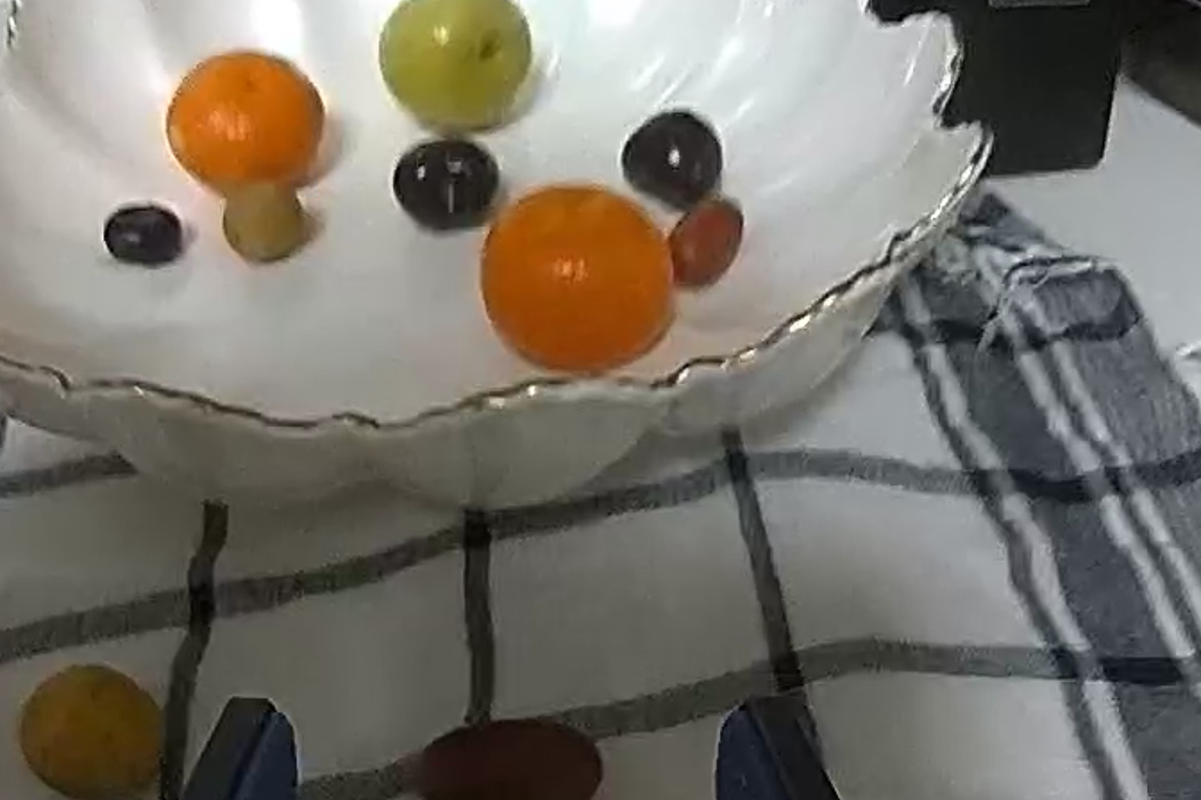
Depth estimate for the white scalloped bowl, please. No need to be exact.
~27cm
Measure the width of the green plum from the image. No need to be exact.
~5cm
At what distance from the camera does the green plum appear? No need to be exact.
~32cm
